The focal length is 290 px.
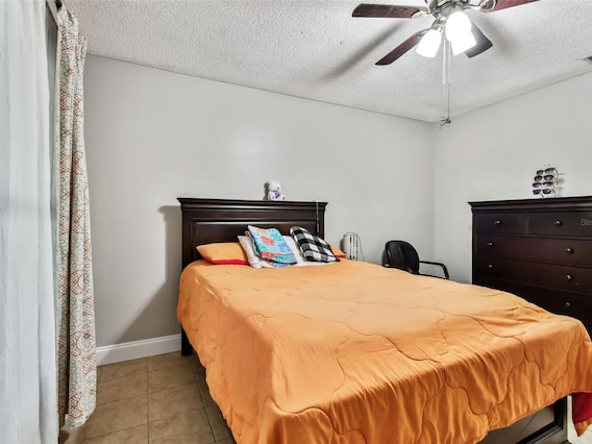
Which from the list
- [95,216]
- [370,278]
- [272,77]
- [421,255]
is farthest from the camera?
[421,255]

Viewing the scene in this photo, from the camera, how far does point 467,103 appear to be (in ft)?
11.1

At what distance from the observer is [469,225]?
3.63 metres

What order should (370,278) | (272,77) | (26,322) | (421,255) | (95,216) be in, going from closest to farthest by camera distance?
(26,322)
(370,278)
(95,216)
(272,77)
(421,255)

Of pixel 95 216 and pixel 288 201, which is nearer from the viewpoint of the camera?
pixel 95 216

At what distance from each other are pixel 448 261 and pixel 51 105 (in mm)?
4183

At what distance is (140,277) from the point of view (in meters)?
2.42

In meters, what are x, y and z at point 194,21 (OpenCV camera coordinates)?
(-0.68, -1.33, 1.92)

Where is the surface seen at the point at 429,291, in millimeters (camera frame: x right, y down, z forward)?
(721, 376, 1612)

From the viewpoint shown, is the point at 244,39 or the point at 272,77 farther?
the point at 272,77

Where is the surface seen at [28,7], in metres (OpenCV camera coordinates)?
(-0.89, -0.71, 0.93)

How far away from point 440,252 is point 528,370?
3001 mm

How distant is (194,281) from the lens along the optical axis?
2.01 m

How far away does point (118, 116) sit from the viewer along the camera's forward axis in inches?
92.3

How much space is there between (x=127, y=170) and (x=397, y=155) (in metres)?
3.08

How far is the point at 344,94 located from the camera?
3092 mm

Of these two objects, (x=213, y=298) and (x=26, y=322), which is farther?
(x=213, y=298)

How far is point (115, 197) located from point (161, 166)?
45 centimetres

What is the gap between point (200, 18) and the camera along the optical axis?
189 centimetres

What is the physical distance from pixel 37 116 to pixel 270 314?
1.09m

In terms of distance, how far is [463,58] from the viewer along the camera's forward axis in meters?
2.44

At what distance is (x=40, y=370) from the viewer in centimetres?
101

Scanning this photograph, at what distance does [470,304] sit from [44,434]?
180 centimetres
